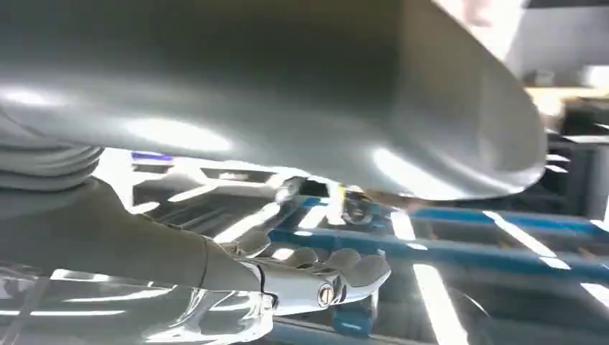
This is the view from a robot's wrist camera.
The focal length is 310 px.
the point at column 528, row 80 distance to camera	2216 millimeters
